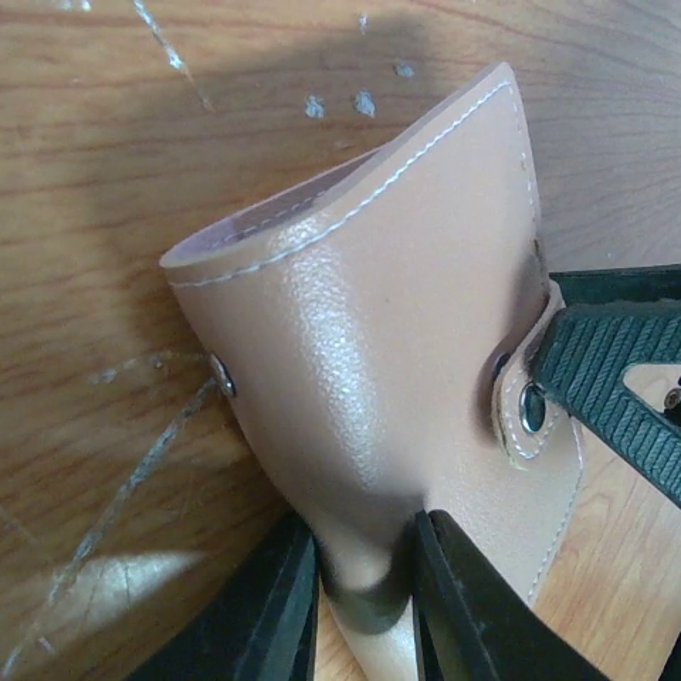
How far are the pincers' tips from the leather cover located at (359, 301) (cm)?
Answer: 4.5 cm
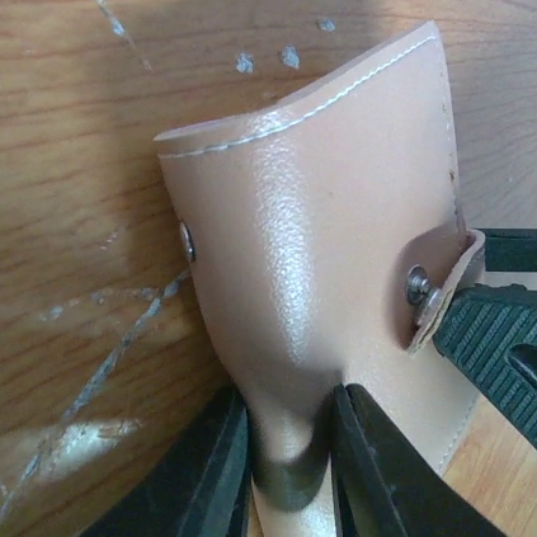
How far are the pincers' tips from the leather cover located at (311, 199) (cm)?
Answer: 4.4 cm
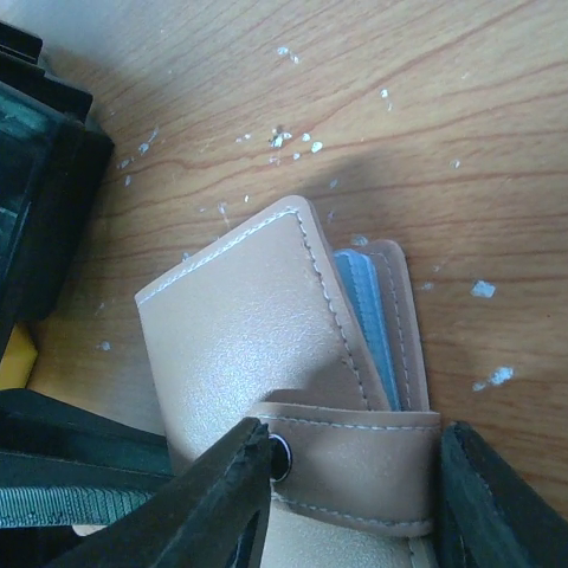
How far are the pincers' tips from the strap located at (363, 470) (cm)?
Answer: 0.9 cm
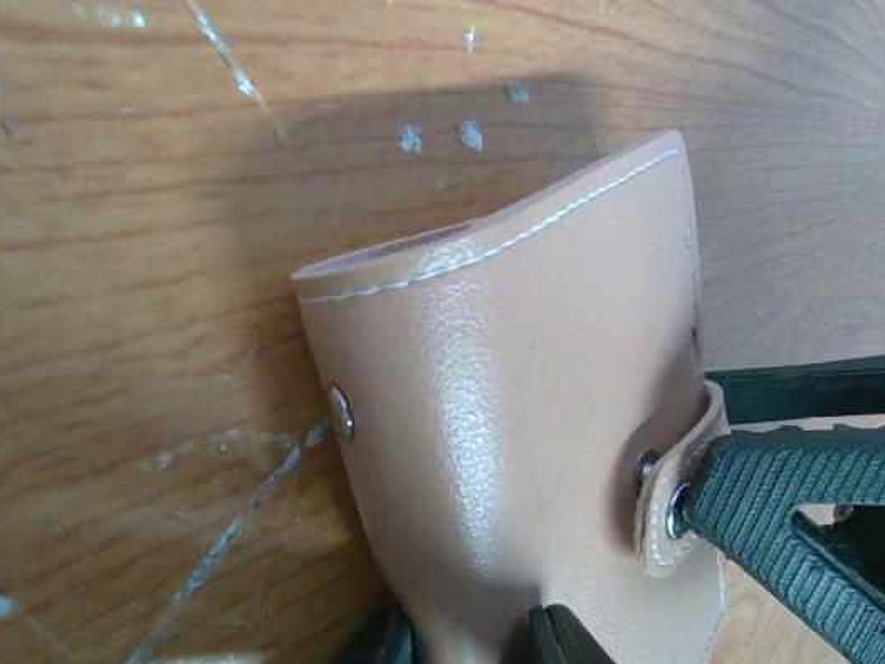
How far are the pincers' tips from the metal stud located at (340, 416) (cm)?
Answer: 4.1 cm
